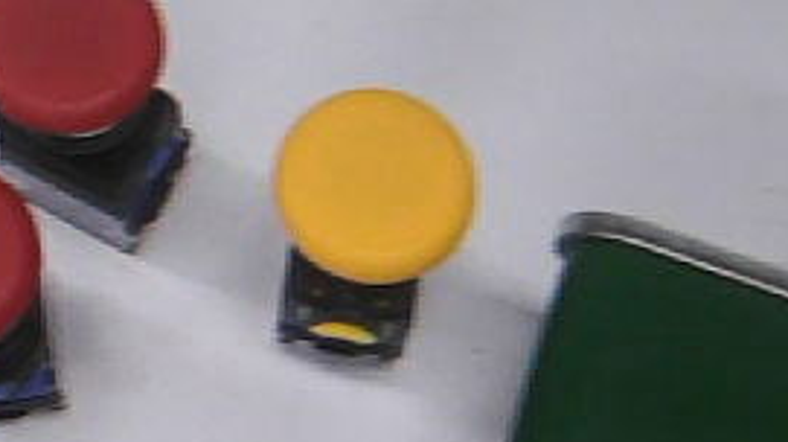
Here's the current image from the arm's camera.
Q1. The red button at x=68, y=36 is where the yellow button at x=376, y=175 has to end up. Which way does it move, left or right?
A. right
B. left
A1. B.

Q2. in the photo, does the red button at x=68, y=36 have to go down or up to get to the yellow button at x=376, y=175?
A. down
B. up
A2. A.

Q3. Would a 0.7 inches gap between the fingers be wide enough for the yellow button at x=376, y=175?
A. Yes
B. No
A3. B.

